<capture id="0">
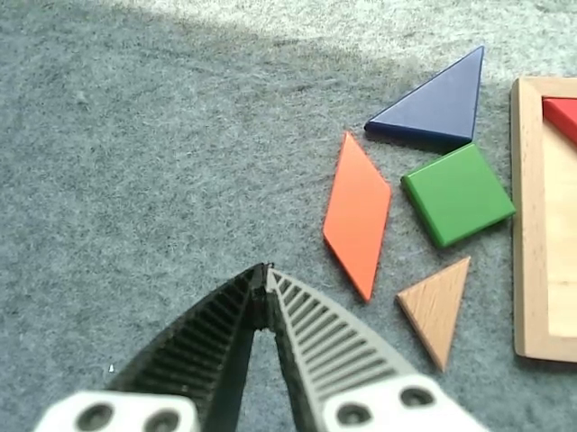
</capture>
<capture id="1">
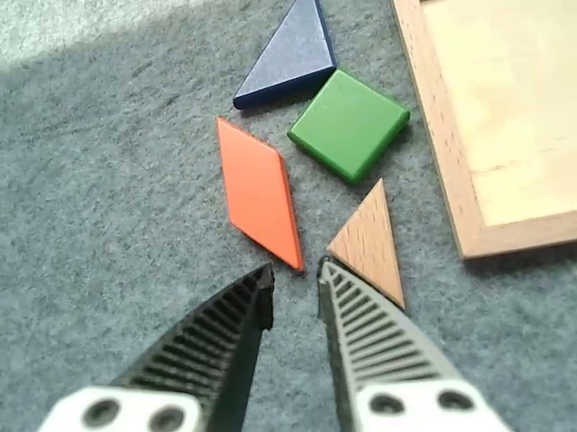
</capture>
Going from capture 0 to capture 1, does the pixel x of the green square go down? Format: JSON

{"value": "yes"}

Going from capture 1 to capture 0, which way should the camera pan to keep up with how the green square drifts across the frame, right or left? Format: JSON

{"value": "right"}

